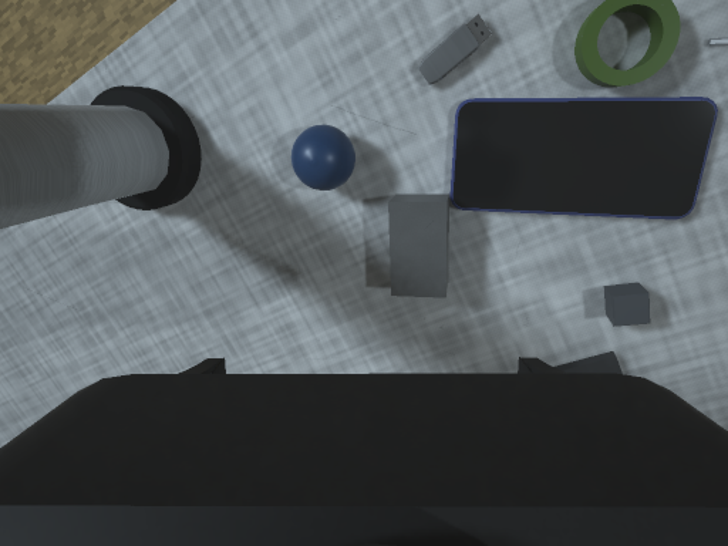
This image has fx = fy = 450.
Query: Please tell me the depth of the ball near column 323, row 157 as seen from the camera.
Result: 28.0 cm
Query: distance from camera to pixel column 548, row 222?
Result: 30.3 cm
Query: Guess how far the phone near column 582, row 155 is from the lens.
Result: 27.8 cm
Query: the depth at the cube near column 627, row 304?
Result: 28.8 cm
Query: Which is the closer of the two, the plug near column 454, row 50 or pixel column 374, row 219?
Result: The plug near column 454, row 50
Query: From this vantage point, how far off is the block near column 420, row 245?
Result: 29.7 cm
Query: I'd like the distance from the camera to pixel column 101, row 39.
Result: 128.0 cm
